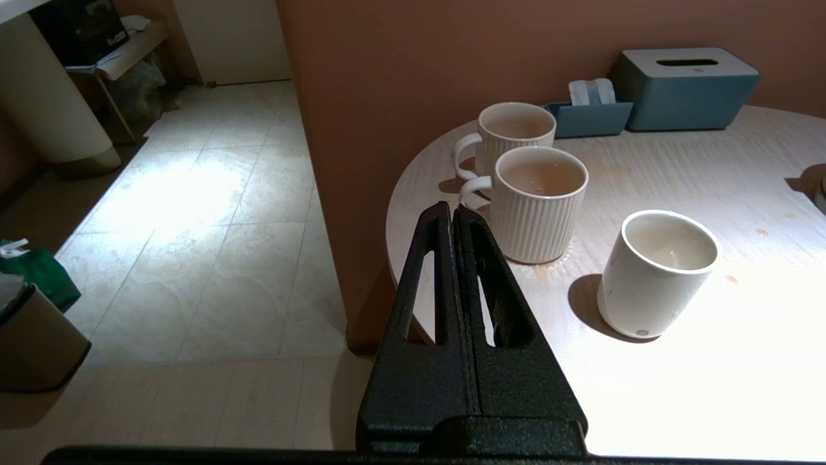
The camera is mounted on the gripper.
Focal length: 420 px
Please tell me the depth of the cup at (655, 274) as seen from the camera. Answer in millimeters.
327 mm
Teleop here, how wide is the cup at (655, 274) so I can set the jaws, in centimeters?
7.4 cm
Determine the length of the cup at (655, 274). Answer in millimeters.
118 mm
